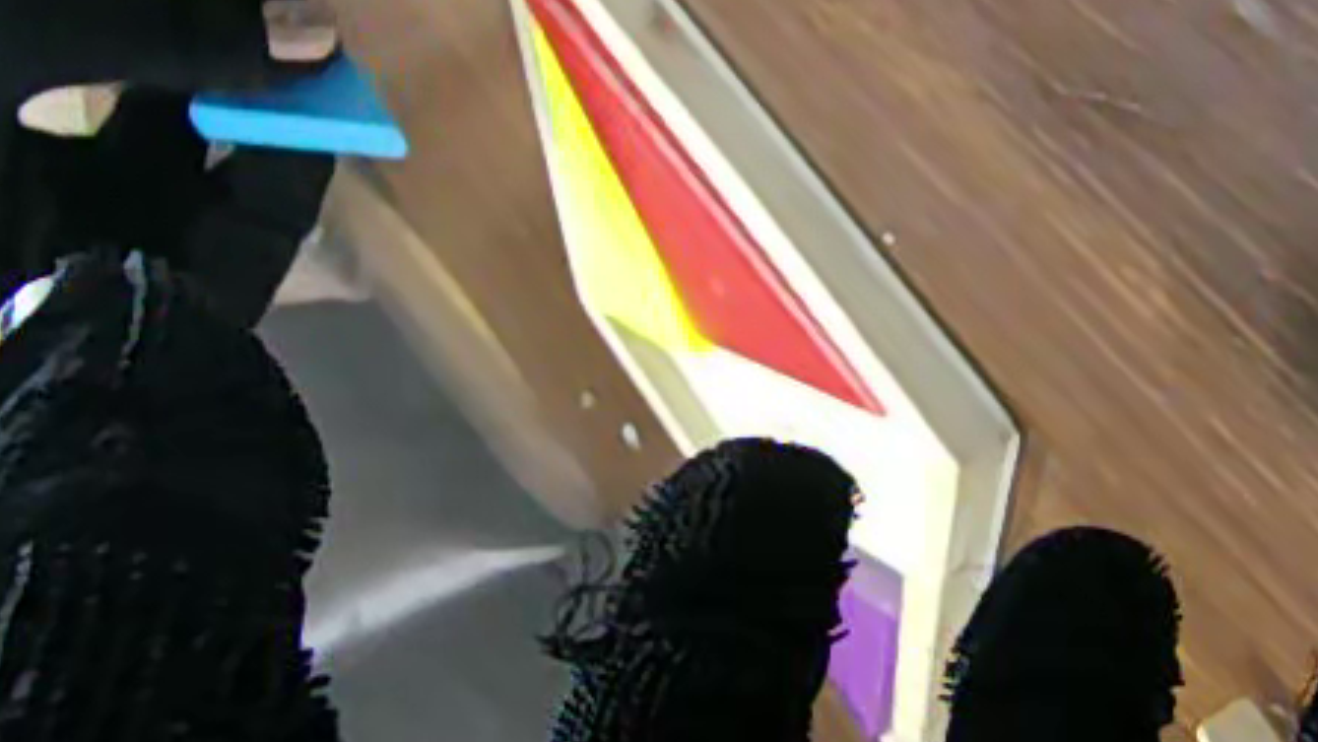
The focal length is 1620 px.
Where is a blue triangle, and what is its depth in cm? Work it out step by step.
Pixel: (296, 113)
Opposite edges: (206, 94), (385, 110)
Apparent size = sqrt((385 - 206)**2 + (110 - 94)**2) = 180 px
True size ~ 3.5 cm
Distance from the camera = focal length * true size / apparent size = 1620 * 3.5 / 180 = 31.5 cm
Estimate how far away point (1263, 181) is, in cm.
16.5
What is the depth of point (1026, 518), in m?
0.26
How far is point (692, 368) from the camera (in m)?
0.37
